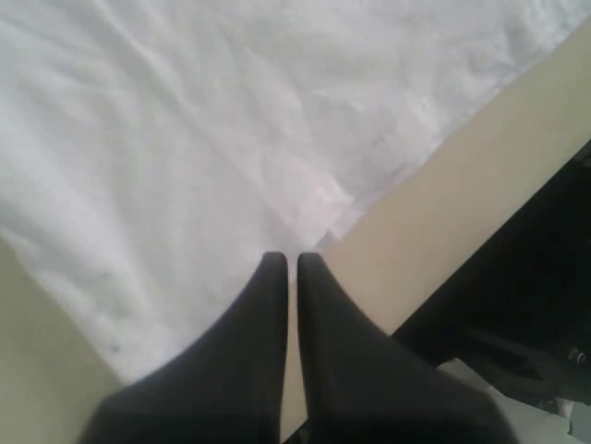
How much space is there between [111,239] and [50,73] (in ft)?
0.224

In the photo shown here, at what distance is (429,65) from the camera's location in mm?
223

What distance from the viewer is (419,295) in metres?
0.265

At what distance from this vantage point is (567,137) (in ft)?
0.885

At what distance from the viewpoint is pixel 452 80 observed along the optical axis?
23.0 centimetres

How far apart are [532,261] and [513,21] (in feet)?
0.517

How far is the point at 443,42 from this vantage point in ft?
0.729

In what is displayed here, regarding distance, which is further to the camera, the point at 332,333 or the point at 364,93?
the point at 364,93

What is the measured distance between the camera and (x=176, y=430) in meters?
0.049

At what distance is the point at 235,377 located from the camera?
0.207ft

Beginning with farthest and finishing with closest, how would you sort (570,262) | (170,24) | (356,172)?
(570,262) > (356,172) > (170,24)

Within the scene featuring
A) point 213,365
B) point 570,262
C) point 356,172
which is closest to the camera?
point 213,365

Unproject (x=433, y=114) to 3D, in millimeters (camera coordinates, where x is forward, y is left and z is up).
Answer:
(232, -71, 44)

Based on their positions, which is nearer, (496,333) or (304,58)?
(304,58)

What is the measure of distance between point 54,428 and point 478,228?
0.240 metres

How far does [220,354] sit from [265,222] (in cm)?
14.5

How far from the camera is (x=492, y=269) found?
306 millimetres

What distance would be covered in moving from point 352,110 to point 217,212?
0.260 ft

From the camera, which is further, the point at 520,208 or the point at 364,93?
the point at 520,208

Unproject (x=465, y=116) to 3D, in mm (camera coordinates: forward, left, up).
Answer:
(240, -90, 45)

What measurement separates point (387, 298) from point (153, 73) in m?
0.169

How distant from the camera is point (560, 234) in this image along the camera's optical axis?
1.010ft

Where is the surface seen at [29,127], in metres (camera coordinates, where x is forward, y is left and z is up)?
(0.171, 0.099, 0.028)
